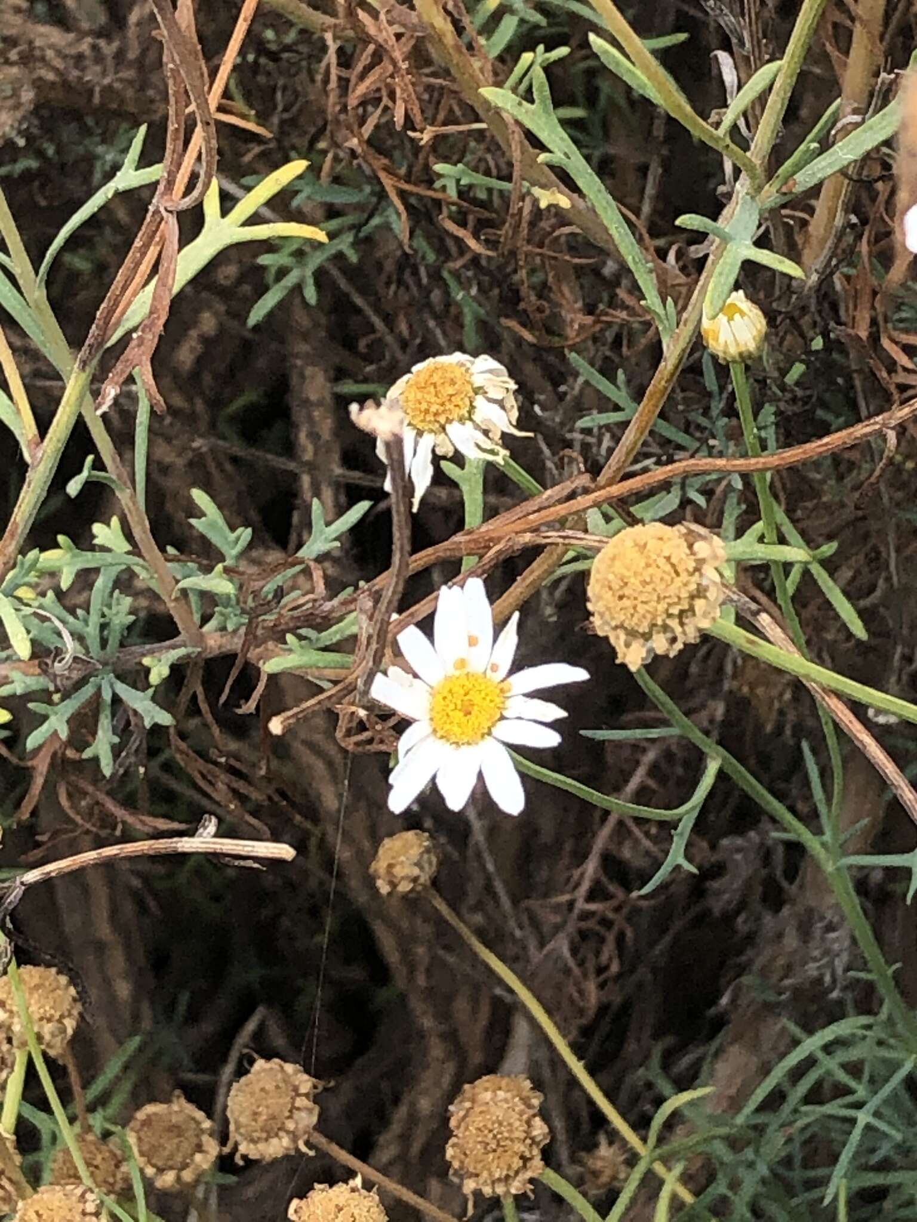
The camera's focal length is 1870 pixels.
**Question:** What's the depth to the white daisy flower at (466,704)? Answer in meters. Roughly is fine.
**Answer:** Depth: 0.19 meters.

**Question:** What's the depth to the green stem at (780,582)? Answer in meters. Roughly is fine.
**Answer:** Depth: 0.19 meters.

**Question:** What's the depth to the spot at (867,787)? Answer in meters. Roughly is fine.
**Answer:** Depth: 0.24 meters.

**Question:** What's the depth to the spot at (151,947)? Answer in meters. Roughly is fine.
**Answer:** Depth: 0.28 meters.

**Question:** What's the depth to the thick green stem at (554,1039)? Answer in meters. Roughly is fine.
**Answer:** Depth: 0.21 meters.

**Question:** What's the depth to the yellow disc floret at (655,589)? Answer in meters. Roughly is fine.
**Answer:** Depth: 0.17 meters.

